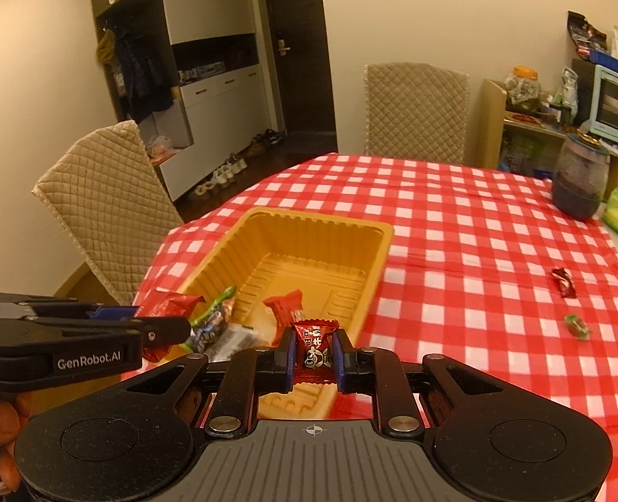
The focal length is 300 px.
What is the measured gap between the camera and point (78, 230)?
688 millimetres

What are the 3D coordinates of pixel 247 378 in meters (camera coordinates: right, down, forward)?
(-0.017, 0.034, 0.076)

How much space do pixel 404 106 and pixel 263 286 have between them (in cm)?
103.8

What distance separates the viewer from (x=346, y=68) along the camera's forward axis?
128.5 cm

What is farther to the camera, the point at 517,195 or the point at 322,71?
the point at 322,71

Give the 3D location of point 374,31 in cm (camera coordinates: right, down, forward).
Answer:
(29.8, -101.5, 111.6)

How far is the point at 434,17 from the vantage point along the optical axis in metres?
0.964

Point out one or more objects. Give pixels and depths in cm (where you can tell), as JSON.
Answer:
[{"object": "loose red candy", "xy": [564, 283], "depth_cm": 32.1}, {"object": "small red candy", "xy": [315, 344], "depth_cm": 12.6}, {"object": "green candy", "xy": [577, 326]}, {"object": "yellow plastic tray", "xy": [315, 222], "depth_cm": 41.2}]

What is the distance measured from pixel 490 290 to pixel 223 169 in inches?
95.67

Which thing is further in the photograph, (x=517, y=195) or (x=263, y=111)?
(x=263, y=111)

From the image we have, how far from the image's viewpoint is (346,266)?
42.1cm

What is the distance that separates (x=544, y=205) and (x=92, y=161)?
118.8cm

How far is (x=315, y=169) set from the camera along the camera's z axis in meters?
0.697

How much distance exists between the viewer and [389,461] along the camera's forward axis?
0.044 meters

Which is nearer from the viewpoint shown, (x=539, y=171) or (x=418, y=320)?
(x=418, y=320)

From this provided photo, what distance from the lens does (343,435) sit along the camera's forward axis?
0.053m

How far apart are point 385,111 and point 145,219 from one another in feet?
3.314

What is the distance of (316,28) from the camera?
8.083 ft
